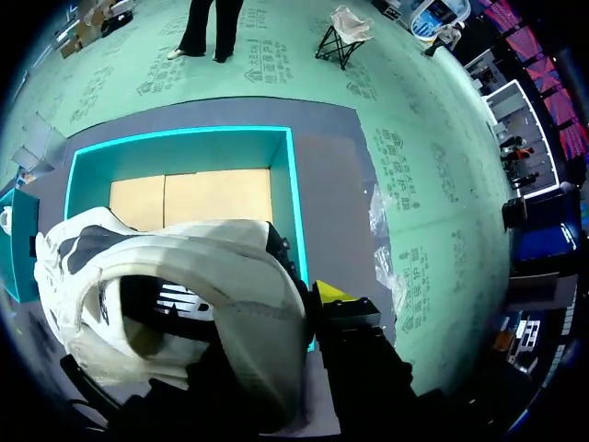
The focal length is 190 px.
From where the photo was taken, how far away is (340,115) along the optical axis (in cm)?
144.5

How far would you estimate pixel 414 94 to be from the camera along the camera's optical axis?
197.9cm

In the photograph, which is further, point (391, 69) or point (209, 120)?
point (391, 69)

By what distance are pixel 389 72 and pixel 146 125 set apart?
9.162 feet

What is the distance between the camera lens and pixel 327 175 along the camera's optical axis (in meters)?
0.417

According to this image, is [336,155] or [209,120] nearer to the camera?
[336,155]

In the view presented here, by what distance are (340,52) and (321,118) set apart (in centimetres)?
102.0

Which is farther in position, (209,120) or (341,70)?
(341,70)

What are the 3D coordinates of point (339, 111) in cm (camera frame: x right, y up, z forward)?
(33.7, 83.2, 145.0)

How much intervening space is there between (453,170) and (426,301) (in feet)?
5.439

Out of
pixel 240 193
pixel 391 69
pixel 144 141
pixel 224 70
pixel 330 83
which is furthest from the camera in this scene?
pixel 391 69

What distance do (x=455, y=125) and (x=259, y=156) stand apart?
3.583 meters

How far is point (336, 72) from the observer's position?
1573 millimetres

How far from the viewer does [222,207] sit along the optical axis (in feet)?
1.103

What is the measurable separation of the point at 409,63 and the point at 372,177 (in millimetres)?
2891

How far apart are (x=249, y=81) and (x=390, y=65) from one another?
2.120 meters

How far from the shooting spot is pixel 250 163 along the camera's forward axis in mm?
338

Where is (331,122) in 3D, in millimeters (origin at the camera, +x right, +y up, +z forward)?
(259, 696, 1402)

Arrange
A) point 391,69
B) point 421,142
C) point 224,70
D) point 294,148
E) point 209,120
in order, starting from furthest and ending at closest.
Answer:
point 391,69
point 421,142
point 224,70
point 209,120
point 294,148

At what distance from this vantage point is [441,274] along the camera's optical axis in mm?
1520

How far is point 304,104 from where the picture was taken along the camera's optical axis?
1.361 metres

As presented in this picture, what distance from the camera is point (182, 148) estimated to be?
0.792ft

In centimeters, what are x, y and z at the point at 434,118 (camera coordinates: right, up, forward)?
(191.9, 131.9, 202.1)
